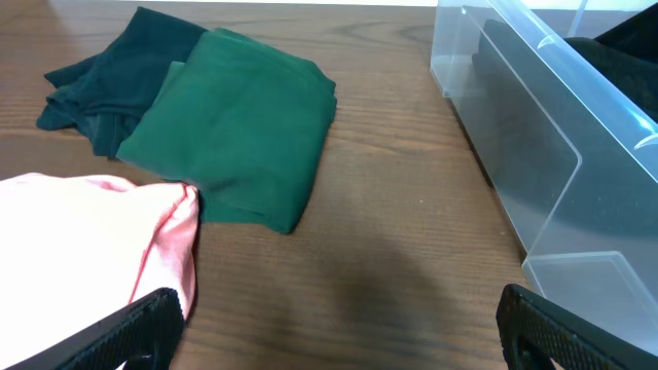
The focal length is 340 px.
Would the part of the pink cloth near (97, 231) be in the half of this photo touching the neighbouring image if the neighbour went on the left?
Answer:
yes
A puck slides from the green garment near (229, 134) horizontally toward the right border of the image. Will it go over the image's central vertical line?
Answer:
yes
